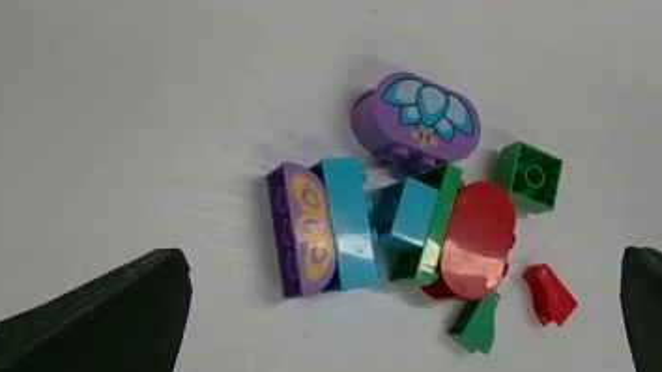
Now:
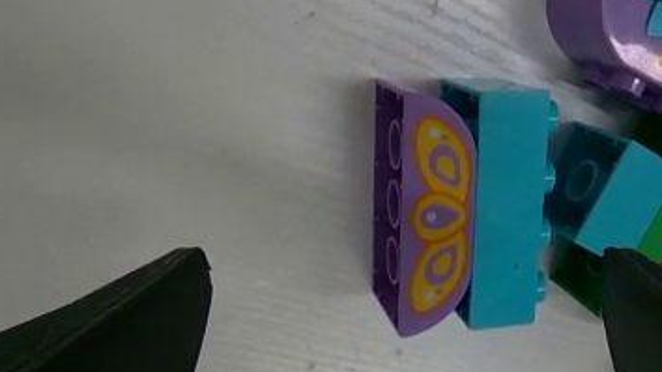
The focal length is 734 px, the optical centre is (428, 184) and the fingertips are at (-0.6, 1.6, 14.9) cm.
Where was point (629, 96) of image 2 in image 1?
[404, 161]
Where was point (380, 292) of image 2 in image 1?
[289, 292]
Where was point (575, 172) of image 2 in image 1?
[386, 208]
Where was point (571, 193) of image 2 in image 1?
[385, 218]
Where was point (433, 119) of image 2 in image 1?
[300, 174]
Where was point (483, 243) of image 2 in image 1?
[339, 239]
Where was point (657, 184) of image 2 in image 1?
[427, 199]
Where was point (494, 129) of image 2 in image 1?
[332, 178]
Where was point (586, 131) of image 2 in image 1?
[389, 189]
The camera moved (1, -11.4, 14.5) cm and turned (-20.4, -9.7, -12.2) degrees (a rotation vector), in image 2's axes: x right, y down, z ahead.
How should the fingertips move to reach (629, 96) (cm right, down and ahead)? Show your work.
Match in image 1: (404, 161)
Lens distortion: small
Corrected for the turn = (404, 161) rotated by (20.4, 9.7, 12.2) degrees = (568, -107)
Shift in y = -107 − 96 = -203 px
Pixels from centre = -107 − 184 = -291 px
Depth = (focal length × move down − pixels from centre × move ahead) ÷ shift = (734 × (-11.4) − (-291) × 14.5) ÷ (-203) = (-8367.6 − (-4219.5)) ÷ (-203) = -4148.1 ÷ (-203) = 20.4 cm
Right of the camera = (x − centre x) × depth ÷ focal length = (629 − 428) × 20.4 ÷ 734 = 5.6 cm
Down from the camera = (y − centre y) × depth ÷ focal length = (96 − 184) × 20.4 ÷ 734 = -2.4 cm
From the fingertips = (right, down, depth) − fingertips = (5.6, -2.4, 20.4) − (-0.6, 1.6, 14.9) = (6.2, -4.0, 5.5) cm
Between the fingers? no
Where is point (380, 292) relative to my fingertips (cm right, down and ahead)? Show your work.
Match in image 1: (289, 292)
Lens distortion: small
Corrected for the turn = (289, 292) rotated by (20.4, 9.7, 12.2) degrees = (423, 11)
Shift in y = 11 − 292 = -281 px
Pixels from centre = 11 − 184 = -173 px
Depth = (focal length × move down − pixels from centre × move ahead) ÷ shift = (734 × (-11.4) − (-173) × 14.5) ÷ (-281) = (-8367.6 − (-2508.5)) ÷ (-281) = -5859.1 ÷ (-281) = 20.9 cm
Right of the camera = (x − centre x) × depth ÷ focal length = (380 − 428) × 20.9 ÷ 734 = -1.4 cm
Down from the camera = (y − centre y) × depth ÷ focal length = (292 − 184) × 20.9 ÷ 734 = 3.1 cm
From the fingertips = (right, down, depth) − fingertips = (-1.4, 3.1, 20.9) − (-0.6, 1.6, 14.9) = (-0.8, 1.5, 6.0) cm
Between the fingers? no
